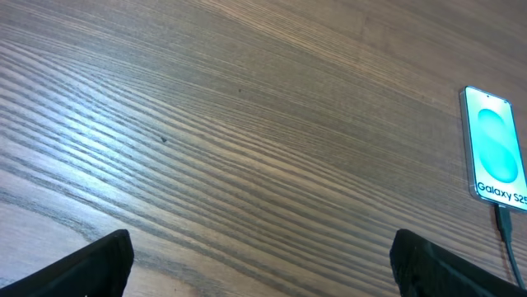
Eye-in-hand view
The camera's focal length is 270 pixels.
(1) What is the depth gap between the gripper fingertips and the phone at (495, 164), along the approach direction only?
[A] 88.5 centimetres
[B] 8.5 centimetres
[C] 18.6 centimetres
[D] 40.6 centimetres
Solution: [C]
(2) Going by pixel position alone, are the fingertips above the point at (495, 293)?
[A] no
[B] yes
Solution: [B]
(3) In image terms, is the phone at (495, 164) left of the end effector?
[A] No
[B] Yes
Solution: [A]
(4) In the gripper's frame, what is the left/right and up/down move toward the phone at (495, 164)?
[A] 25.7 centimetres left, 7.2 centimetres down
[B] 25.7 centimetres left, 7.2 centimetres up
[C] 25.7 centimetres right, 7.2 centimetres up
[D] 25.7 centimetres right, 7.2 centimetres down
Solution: [D]
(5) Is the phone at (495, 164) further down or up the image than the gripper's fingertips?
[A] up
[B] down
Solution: [A]
